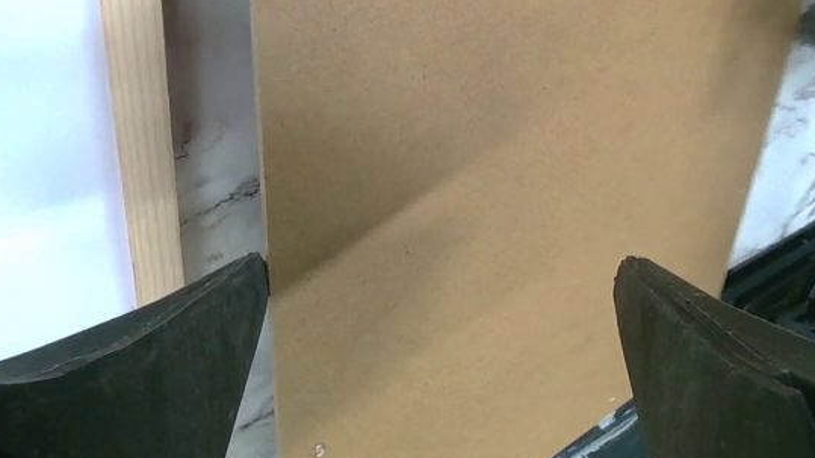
The axial distance from the jaws to the brown board seen at [522, 32] is 0.09 metres.
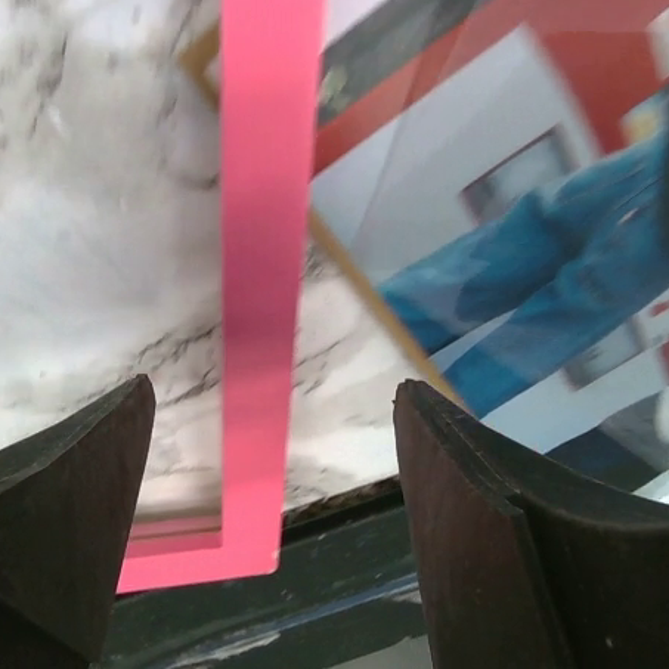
The axial distance from the jaws to the pink bar is 0.04 metres.
